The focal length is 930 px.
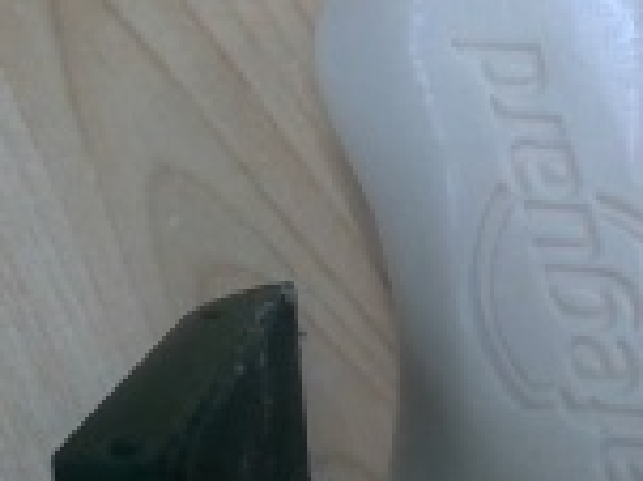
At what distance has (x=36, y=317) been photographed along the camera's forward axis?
13.8cm

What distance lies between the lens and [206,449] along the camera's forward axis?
0.074 metres

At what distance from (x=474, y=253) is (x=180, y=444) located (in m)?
0.038

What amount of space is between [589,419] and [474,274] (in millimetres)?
19

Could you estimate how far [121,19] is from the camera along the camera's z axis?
0.139 metres

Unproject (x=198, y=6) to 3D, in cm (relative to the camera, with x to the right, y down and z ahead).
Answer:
(-1.6, -3.2, 13.6)

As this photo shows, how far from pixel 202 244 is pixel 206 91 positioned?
0.069 ft

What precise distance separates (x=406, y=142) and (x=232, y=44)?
0.146 feet

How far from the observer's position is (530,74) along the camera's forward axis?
9.4 centimetres

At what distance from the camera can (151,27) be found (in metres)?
0.138

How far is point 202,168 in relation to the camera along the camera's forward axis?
134 mm

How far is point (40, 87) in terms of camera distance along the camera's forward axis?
14.1cm

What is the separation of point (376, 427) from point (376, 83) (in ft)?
0.159

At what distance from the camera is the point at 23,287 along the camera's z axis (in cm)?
13.9

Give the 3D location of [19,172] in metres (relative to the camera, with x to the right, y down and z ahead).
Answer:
(-0.040, -0.009, 0.141)

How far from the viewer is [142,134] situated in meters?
0.137

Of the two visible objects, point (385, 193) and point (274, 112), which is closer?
point (385, 193)

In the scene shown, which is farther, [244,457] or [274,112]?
[274,112]

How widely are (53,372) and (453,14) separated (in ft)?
0.250

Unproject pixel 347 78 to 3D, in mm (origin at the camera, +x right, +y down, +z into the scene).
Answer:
(3, -18, 105)
